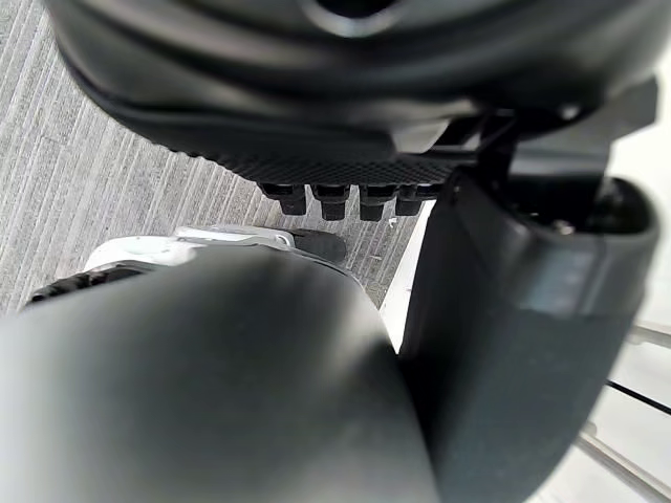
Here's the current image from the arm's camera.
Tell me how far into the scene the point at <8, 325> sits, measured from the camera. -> 2.7 in
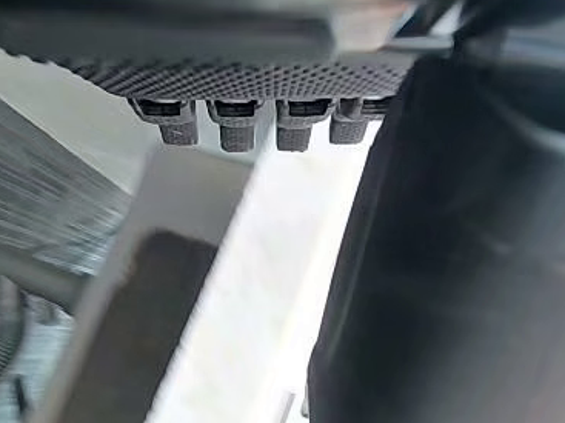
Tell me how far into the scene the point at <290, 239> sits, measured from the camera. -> 10.8 in
